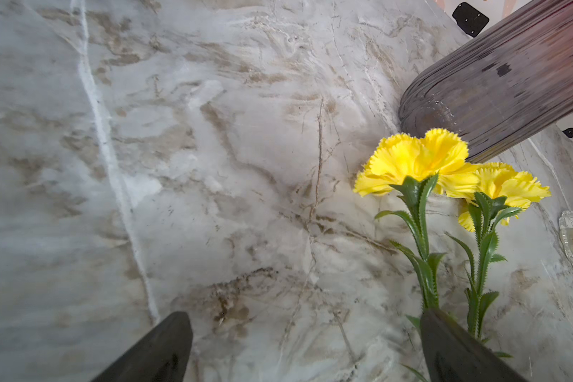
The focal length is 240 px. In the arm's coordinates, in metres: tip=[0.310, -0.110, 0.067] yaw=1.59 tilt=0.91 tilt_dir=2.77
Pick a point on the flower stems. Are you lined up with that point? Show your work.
Flower stems: pixel (424, 258)
Where the gripper would land if it went straight down: (263, 306)
Gap right in the image: about 0.118 m
Gap up in the image: about 0.027 m
Image right, in the arm's axes = (cos(yaw), sin(yaw)) = (cos(1.59), sin(1.59)) = (-0.019, 1.000)
Image up, in the arm's axes = (-sin(yaw), cos(yaw)) = (-1.000, -0.019)
Move = gap right * image right + gap up * image up = 0.118 * (-0.019, 1.000) + 0.027 * (-1.000, -0.019) = (-0.029, 0.117) m
New position = tip + move = (0.310, -0.110) + (-0.029, 0.117) = (0.281, 0.007) m
Length of the move = sqrt((-0.029)^2 + 0.117^2) = 0.121 m
Lined up (within 0.02 m)? 0.121 >= 0.02, so no
